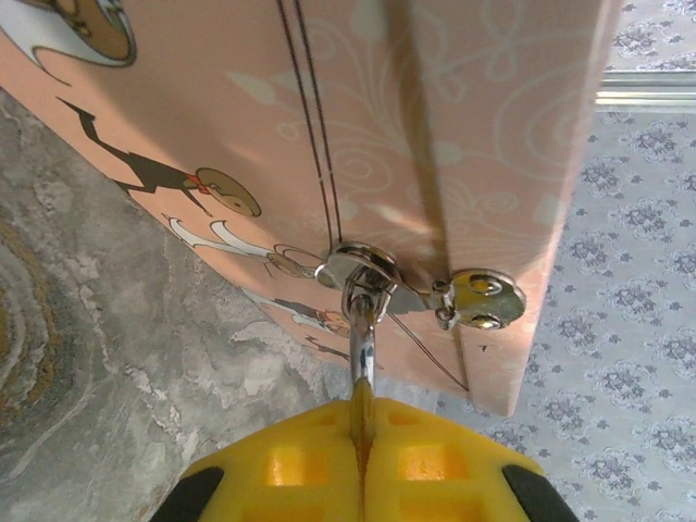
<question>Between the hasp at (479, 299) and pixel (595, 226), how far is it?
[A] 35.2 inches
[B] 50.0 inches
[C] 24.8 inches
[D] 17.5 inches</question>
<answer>C</answer>
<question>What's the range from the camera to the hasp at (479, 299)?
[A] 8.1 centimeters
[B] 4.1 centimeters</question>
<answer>A</answer>
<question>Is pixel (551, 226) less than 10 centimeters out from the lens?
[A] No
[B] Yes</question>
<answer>B</answer>
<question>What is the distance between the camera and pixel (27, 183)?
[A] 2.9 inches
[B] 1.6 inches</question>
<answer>A</answer>
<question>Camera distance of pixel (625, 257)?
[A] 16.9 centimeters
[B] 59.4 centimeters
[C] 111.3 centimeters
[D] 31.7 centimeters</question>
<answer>B</answer>
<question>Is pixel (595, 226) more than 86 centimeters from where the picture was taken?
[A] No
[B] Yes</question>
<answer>A</answer>
